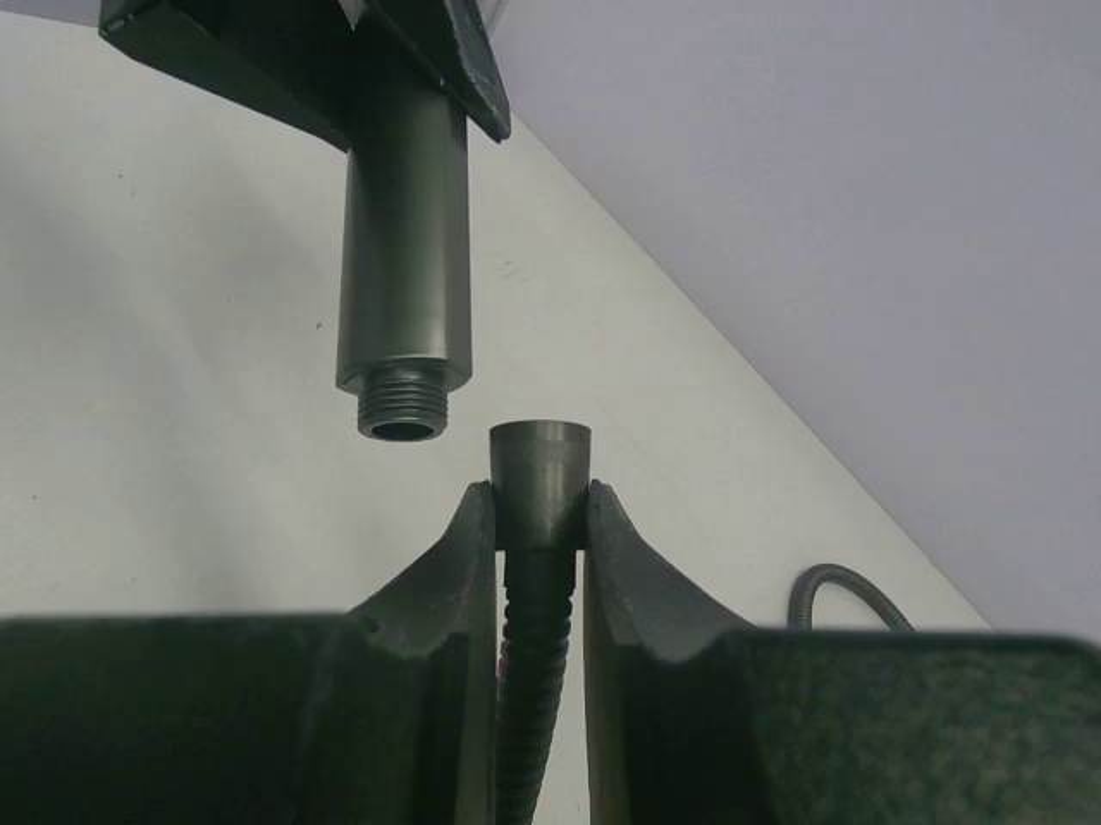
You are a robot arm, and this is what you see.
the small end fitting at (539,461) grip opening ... 1.9 centimeters
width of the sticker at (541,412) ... no sticker in this image
